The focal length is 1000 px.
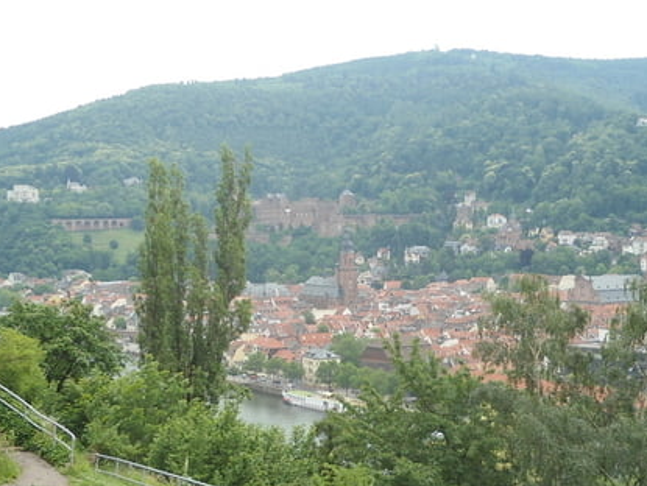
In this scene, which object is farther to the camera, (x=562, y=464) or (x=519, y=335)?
(x=519, y=335)

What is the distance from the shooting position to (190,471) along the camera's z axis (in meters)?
16.7

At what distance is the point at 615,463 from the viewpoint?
15.6m

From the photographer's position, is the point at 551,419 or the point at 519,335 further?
the point at 519,335

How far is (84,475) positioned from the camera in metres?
14.1

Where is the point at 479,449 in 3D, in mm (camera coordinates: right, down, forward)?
(2464, 3267, 15463)

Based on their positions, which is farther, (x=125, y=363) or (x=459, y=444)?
(x=125, y=363)

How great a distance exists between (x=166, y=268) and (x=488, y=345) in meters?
9.86

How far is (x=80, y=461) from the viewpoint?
14797 mm

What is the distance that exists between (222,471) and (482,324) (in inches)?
210

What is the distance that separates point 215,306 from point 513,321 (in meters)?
9.57

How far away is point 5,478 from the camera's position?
13121 millimetres

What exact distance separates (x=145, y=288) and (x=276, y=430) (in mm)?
6972

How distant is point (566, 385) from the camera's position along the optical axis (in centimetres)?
1773

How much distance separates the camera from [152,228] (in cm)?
2505

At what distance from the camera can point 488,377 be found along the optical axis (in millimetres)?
17966

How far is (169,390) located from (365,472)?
19.0 feet

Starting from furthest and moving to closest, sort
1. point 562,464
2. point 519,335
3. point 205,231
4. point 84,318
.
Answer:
1. point 205,231
2. point 84,318
3. point 519,335
4. point 562,464

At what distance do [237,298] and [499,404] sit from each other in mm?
12903

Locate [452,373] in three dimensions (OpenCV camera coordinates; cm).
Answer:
(223, 225, 1698)

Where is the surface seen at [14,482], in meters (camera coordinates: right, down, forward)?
(-4.10, 3.19, 13.19)

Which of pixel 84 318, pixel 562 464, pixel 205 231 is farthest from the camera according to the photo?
pixel 205 231

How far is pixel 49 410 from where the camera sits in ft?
60.5
